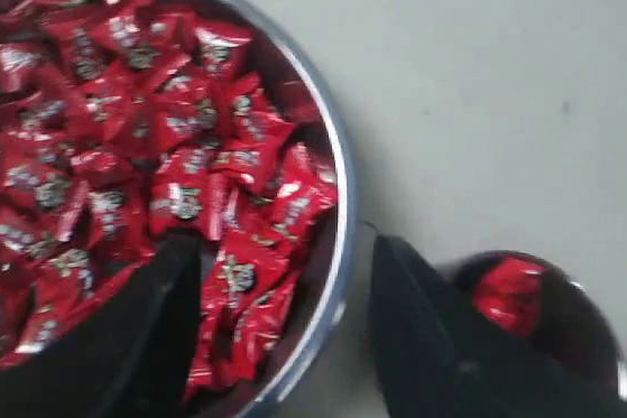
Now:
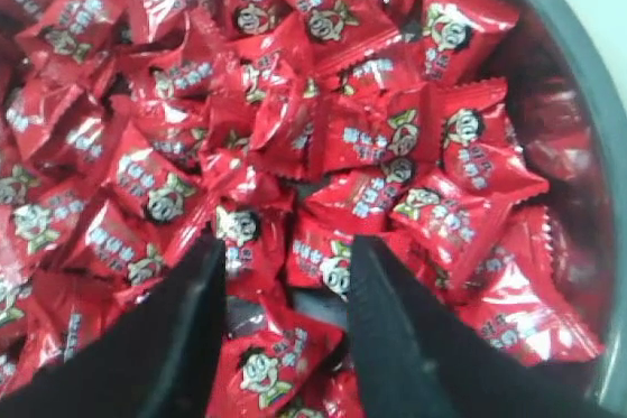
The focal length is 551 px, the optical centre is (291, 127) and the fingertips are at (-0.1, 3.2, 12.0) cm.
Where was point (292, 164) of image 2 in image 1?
[136, 148]
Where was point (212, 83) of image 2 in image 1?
[67, 112]
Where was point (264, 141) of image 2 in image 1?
[114, 134]
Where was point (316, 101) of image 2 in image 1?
[144, 103]
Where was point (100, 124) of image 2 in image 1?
out of view
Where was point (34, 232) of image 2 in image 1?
out of view
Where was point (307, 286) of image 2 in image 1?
[166, 226]
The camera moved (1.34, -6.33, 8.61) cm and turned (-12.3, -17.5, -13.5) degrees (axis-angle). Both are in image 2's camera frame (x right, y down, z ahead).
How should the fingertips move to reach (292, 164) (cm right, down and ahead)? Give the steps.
Match in image 1: (136, 148)
Lens distortion: small
Without the rotation = (136, 148) rotated by (12.3, 17.5, 13.5) degrees = (319, 14)
Parallax in y = 14 - 164 = -150 px
Pixels from centre = 14 - 127 = -113 px
Depth = (focal length * move down - pixels from centre * move ahead) / parallax = (551 * (-6.33) - (-113) * 8.61) / (-150) = (-3487.83 - (-972.93)) / (-150) = -2514.9 / (-150) = 16.8 cm
Right of the camera = (x - centre x) * depth / focal length = (292 - 291) * 16.8 / 551 = 0.0 cm
Down from the camera = (y - centre y) * depth / focal length = (164 - 127) * 16.8 / 551 = 1.1 cm
Offset = (right, down, depth) - fingertips = (0.0, 1.1, 16.8) - (-0.1, 3.2, 12.0) = (0.1, -2.1, 4.8) cm
Between the fingers? no
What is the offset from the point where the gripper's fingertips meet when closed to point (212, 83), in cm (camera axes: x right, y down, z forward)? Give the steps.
Match in image 1: (67, 112)
Lens distortion: small
Without the rotation = (67, 112) rotated by (12.3, 17.5, 13.5) degrees = (264, -35)
Parallax in y = -35 - 83 = -118 px
Pixels from centre = -35 - 127 = -162 px
Depth = (focal length * move down - pixels from centre * move ahead) / parallax = (551 * (-6.33) - (-162) * 8.61) / (-118) = (-3487.83 - (-1394.82)) / (-118) = -2093.01 / (-118) = 17.7 cm
Right of the camera = (x - centre x) * depth / focal length = (212 - 291) * 17.7 / 551 = -2.5 cm
Down from the camera = (y - centre y) * depth / focal length = (83 - 127) * 17.7 / 551 = -1.4 cm
Offset = (right, down, depth) - fingertips = (-2.5, -1.4, 17.7) - (-0.1, 3.2, 12.0) = (-2.4, -4.6, 5.7) cm
Between the fingers? no
